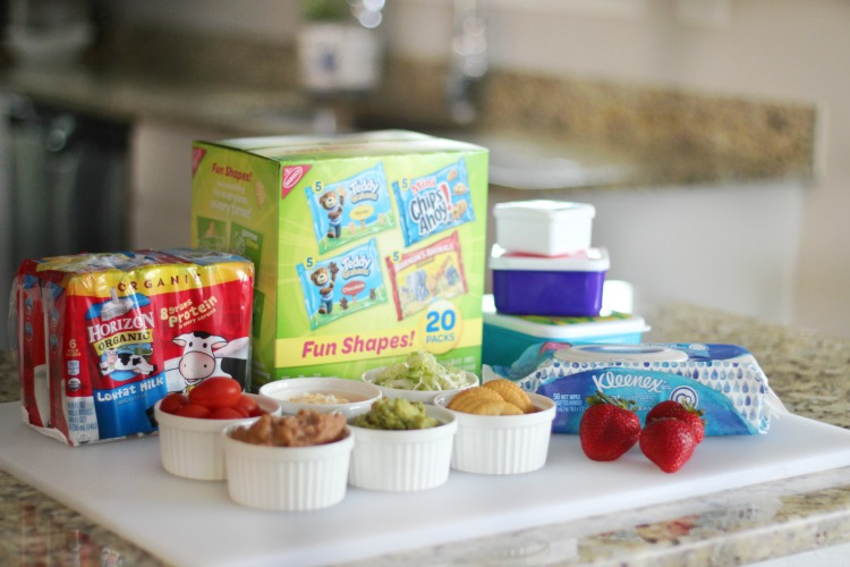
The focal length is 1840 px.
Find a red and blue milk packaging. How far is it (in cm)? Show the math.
Location: (127, 337)
Endpoints: (20, 375), (252, 289)
Apparent span = √((252 − 20)² + (375 − 289)²) = 247 px
Real span ≈ 17.4 cm
Depth = focal length × real span / apparent span = 1840 × 17.4 / 247 = 129.6 cm
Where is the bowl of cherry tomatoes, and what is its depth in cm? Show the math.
Location: (204, 425)
Endpoints: (162, 462), (243, 391)
Apparent span = √((243 − 162)² + (462 − 391)²) = 108 px
Real span ≈ 7.2 cm
Depth = focal length × real span / apparent span = 1840 × 7.2 / 108 = 122.7 cm
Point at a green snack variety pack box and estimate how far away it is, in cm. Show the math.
Location: (350, 246)
Endpoints: (192, 194), (482, 289)
Apparent span = √((482 − 192)² + (289 − 194)²) = 305 px
Real span ≈ 23.0 cm
Depth = focal length × real span / apparent span = 1840 × 23.0 / 305 = 138.8 cm
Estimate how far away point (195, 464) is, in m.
1.23
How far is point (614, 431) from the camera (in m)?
1.27
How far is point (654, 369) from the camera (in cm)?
133.3
